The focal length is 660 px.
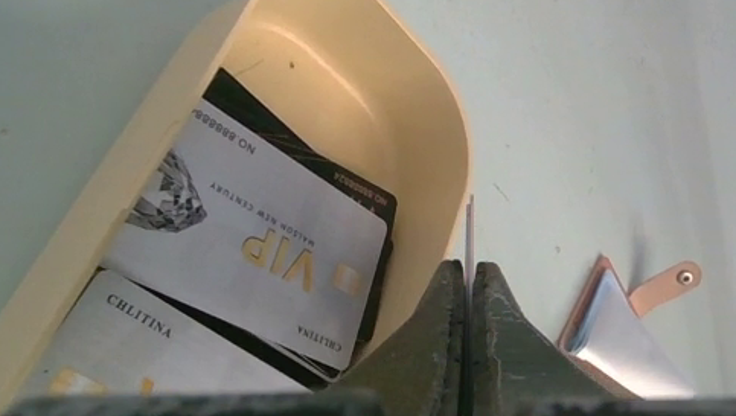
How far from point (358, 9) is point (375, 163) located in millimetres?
61

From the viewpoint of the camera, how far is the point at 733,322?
0.549m

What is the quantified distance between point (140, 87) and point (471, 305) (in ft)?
0.451

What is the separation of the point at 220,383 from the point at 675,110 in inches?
18.42

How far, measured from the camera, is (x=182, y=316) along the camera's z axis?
17.7 cm

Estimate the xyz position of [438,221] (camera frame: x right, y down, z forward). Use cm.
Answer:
(2.6, 0.5, 23.4)

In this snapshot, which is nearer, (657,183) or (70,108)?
(70,108)

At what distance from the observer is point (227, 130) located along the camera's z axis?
0.198 m

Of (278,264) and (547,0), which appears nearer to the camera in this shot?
(278,264)

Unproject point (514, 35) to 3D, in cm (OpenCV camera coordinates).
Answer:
(8.2, -9.6, 35.5)

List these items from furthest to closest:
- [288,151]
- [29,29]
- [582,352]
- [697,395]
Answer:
[697,395] → [582,352] → [288,151] → [29,29]

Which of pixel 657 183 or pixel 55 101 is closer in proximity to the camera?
pixel 55 101

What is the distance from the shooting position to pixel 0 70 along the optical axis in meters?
0.183

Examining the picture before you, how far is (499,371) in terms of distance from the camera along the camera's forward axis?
82 mm

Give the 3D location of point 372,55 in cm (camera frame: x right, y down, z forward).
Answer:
(0.2, -5.5, 23.9)

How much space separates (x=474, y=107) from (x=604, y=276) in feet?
0.468

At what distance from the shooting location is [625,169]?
1.419 feet

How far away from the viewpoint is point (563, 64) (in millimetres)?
390

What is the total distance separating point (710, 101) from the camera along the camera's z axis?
590 millimetres

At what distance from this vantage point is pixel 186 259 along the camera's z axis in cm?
18.4

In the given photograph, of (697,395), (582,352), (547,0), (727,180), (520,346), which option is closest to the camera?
(520,346)

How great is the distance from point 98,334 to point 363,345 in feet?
0.286

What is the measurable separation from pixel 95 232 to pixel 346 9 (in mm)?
112
